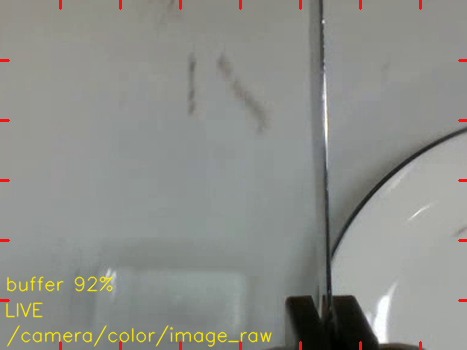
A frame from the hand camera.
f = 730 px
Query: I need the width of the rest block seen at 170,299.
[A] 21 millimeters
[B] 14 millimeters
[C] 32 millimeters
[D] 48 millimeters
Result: C
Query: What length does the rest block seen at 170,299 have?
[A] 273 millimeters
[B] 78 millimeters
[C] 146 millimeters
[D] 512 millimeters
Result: B
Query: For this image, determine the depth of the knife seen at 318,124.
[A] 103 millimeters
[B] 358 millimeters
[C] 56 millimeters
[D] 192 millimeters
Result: B
